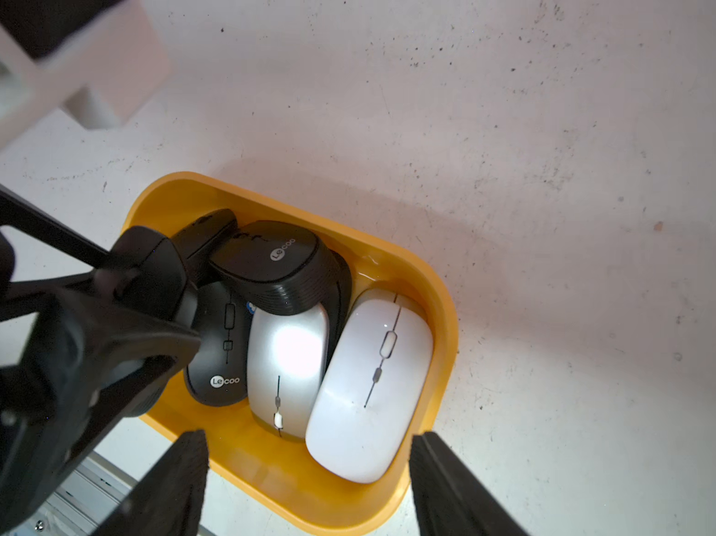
the white mouse at (377, 371) span across (centimetres) = 6
nearest to cam (the white mouse at (377, 371)|the black mouse at (224, 318)) = white mouse
